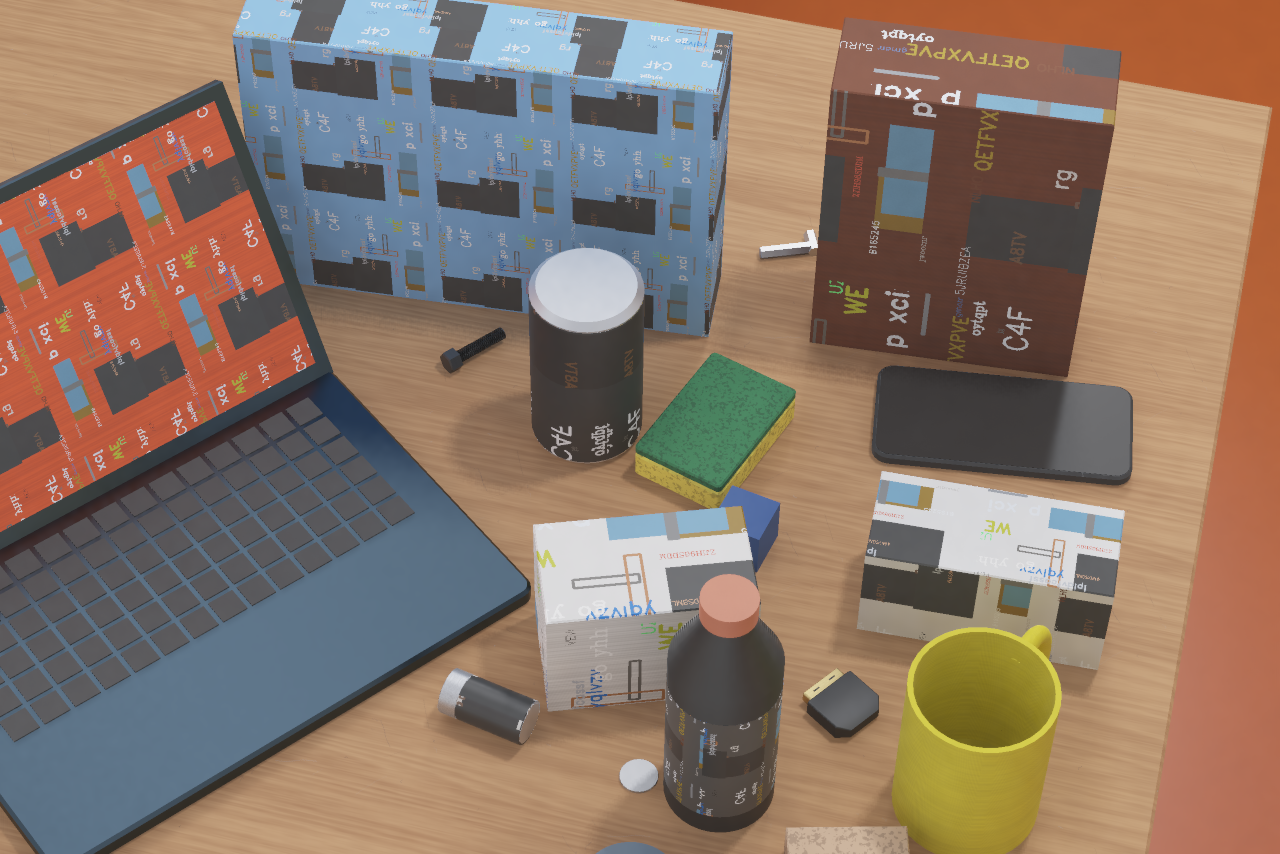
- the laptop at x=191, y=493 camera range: 1.66 metres
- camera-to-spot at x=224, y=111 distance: 1.65 metres
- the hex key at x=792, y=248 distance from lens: 1.80 metres
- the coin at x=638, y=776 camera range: 1.55 metres
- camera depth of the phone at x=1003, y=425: 1.70 metres
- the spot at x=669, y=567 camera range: 1.54 metres
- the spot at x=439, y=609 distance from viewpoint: 1.60 metres
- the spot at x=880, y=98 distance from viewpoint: 1.60 metres
